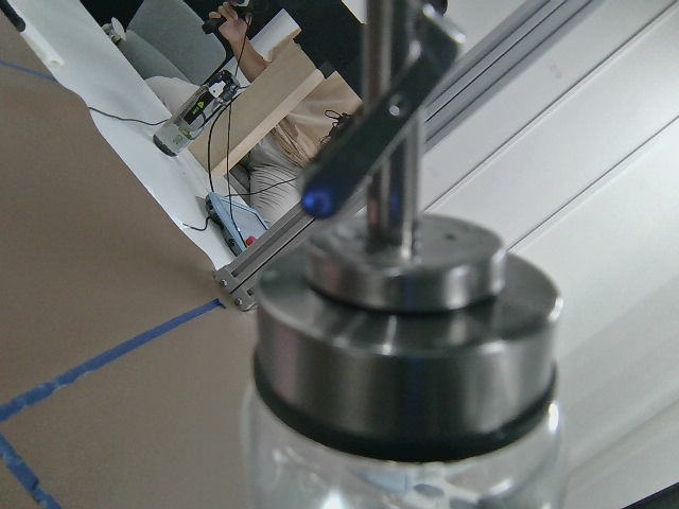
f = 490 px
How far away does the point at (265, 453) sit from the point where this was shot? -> I'd estimate 19.8 centimetres.
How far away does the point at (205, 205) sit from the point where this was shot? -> I'd estimate 112.7 centimetres.
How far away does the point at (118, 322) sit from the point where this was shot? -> I'd estimate 45.4 centimetres.
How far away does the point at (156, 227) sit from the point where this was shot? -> I'd estimate 63.6 centimetres.
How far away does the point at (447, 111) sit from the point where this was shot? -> I'd estimate 58.2 centimetres.
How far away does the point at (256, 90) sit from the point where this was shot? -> I'd estimate 126.6 centimetres.
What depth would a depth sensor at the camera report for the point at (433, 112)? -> Estimated at 58.7 centimetres.
